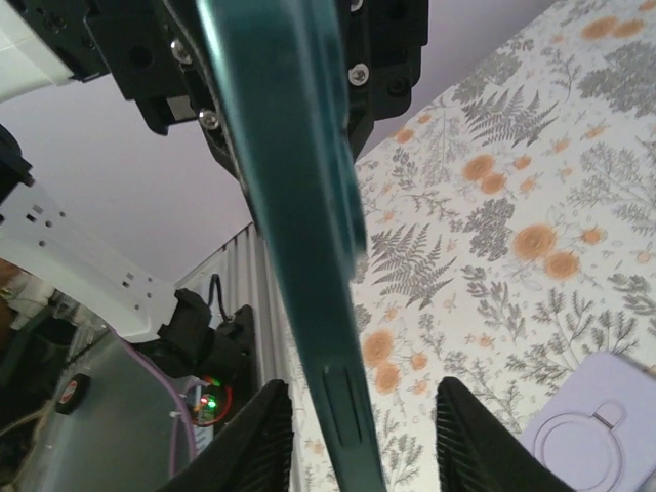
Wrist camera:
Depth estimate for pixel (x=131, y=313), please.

About 46.8 centimetres

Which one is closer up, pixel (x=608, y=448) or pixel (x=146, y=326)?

Pixel (x=608, y=448)

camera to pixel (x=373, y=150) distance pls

About 71.9 centimetres

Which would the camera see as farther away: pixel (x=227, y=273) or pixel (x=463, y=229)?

Pixel (x=227, y=273)

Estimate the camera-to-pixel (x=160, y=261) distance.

About 86.1 centimetres

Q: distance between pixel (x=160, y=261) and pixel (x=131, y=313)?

About 41.1 centimetres

